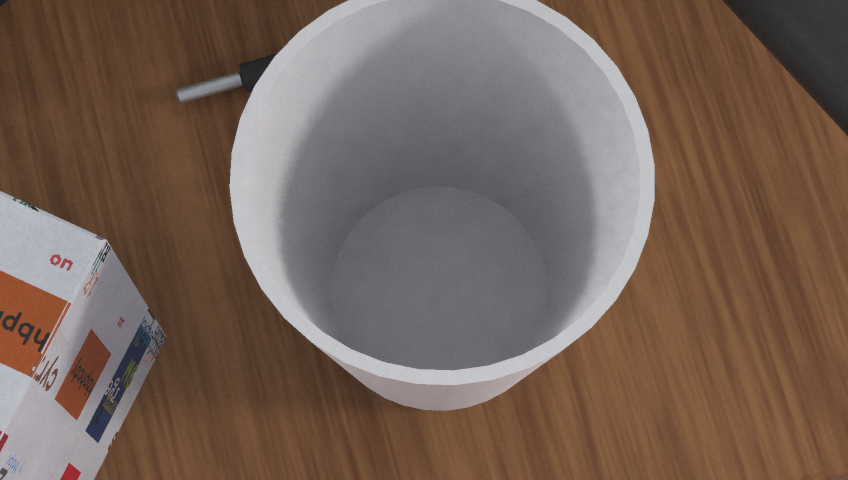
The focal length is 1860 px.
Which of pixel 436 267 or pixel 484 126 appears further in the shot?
pixel 436 267

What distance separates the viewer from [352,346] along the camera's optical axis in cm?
46.9

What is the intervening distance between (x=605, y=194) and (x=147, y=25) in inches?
5.95

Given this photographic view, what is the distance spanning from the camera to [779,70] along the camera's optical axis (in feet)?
1.618

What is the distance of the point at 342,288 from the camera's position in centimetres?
47.3

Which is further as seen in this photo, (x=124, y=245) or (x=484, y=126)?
(x=124, y=245)

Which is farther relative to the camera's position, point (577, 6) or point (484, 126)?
point (577, 6)

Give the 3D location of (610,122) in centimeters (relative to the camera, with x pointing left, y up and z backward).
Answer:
(-4.0, 2.5, -39.5)

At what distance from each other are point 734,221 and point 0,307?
0.646ft

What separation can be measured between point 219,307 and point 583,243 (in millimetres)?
101

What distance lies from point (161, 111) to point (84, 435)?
97mm

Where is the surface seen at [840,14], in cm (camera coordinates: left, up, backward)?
(-9.4, 5.1, -42.2)

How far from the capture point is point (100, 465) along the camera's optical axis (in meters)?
0.464

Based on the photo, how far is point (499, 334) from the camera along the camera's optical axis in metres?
0.470

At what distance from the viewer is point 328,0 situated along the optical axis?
49.9 cm

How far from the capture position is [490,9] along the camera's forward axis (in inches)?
15.55

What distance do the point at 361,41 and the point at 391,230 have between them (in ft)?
0.281

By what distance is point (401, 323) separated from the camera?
47.1cm

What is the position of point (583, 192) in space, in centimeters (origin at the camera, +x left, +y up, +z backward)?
(-3.7, 1.1, -42.6)

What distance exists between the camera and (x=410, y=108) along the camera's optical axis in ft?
1.438

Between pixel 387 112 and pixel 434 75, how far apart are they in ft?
0.059
